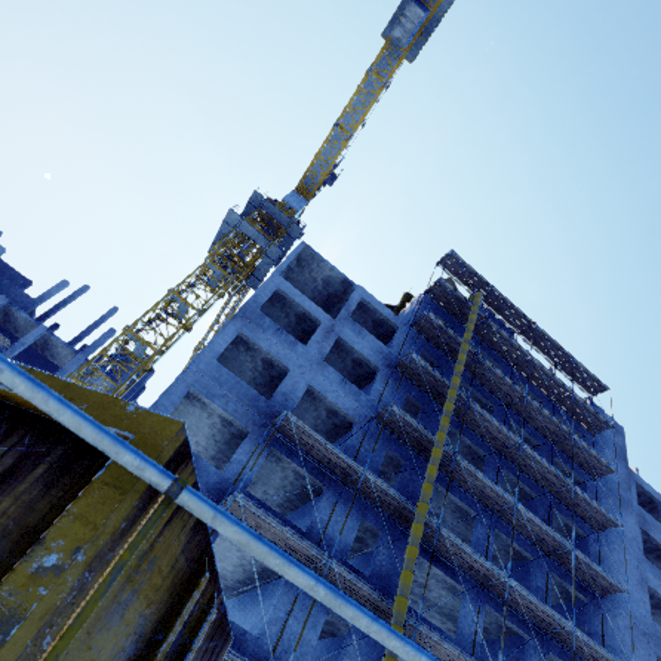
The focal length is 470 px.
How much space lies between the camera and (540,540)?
24.4 m

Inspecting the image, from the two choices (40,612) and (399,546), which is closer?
(40,612)

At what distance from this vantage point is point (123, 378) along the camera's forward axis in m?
42.9

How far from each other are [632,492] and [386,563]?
2312 cm

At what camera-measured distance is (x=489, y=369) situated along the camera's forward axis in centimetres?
2842

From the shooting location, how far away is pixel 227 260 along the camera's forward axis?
42168 mm

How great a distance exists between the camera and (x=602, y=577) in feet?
76.5

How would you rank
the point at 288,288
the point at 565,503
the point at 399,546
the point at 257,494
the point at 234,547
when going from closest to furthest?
the point at 234,547, the point at 399,546, the point at 257,494, the point at 288,288, the point at 565,503

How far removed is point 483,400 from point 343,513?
1392 centimetres

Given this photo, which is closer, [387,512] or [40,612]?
[40,612]

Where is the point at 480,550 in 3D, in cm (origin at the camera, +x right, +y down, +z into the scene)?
(721, 1058, 2181)

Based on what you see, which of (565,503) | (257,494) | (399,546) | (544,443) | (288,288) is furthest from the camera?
(544,443)

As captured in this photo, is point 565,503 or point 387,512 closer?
point 387,512

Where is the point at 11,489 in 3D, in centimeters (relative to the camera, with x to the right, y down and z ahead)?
(-87, 44, 125)

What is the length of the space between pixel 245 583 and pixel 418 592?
353 inches

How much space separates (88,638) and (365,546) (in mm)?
22903

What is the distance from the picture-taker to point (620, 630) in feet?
78.1

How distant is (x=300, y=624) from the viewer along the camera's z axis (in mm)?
15536

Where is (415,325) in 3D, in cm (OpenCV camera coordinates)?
(512, -19, 2854)

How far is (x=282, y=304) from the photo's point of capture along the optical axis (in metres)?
25.9

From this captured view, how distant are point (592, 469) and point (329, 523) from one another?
20408 millimetres

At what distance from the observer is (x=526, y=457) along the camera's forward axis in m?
25.9

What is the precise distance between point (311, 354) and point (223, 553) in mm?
9739
